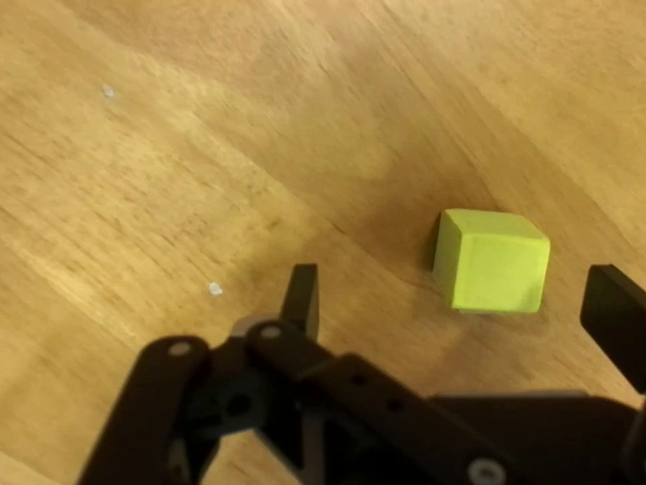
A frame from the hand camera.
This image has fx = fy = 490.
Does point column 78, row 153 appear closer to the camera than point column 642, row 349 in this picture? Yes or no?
No
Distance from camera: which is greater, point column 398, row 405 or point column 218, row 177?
Point column 218, row 177
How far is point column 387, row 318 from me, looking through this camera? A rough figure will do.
203 mm
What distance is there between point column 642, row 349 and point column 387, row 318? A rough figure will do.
99 mm
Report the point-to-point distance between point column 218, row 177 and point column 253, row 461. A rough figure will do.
121 mm
